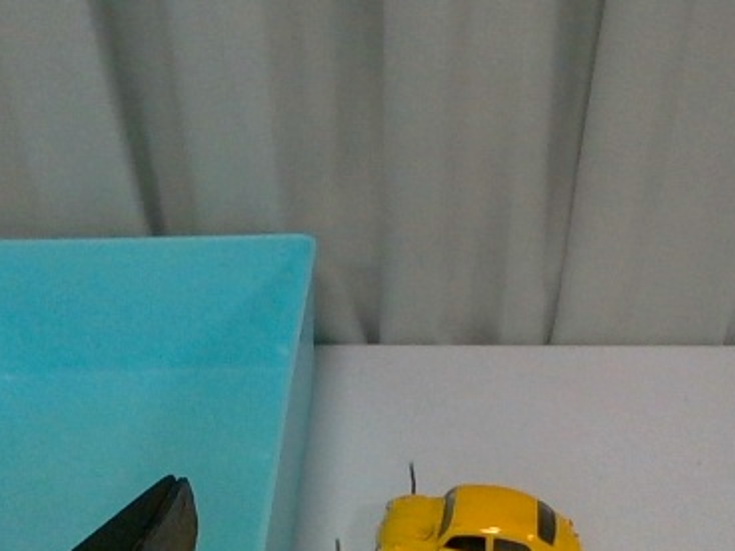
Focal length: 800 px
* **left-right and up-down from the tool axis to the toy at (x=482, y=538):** 17mm to the right and 218mm down.
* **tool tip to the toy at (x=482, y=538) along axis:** 204mm.
